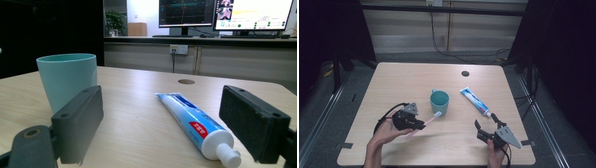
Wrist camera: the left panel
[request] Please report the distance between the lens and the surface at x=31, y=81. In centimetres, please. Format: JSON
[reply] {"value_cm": 45.4}
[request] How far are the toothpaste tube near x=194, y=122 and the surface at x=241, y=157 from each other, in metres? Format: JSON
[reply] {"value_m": 0.064}
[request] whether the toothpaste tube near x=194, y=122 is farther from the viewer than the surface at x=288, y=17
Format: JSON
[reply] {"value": false}
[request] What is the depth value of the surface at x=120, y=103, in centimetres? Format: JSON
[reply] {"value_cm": 31.0}
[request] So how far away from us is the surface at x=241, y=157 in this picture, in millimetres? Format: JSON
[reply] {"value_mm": 173}
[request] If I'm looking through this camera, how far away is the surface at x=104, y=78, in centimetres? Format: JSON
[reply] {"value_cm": 47.9}
